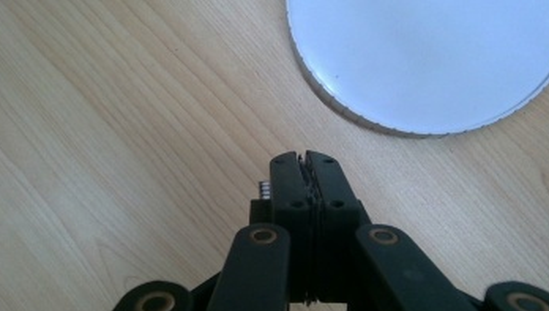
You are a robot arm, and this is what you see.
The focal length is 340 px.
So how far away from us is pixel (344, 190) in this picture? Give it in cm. 9.0
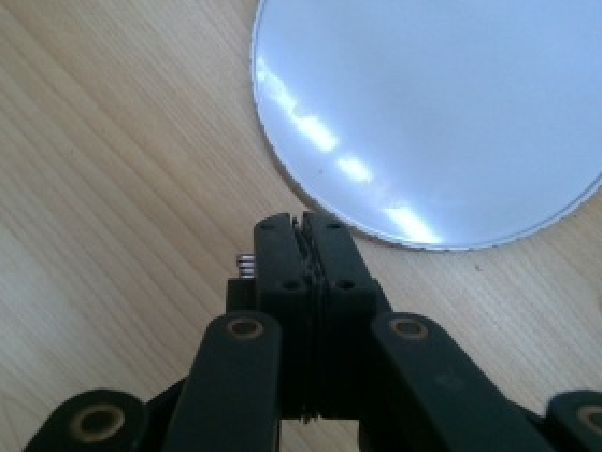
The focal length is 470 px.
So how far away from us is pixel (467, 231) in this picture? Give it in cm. 20.4
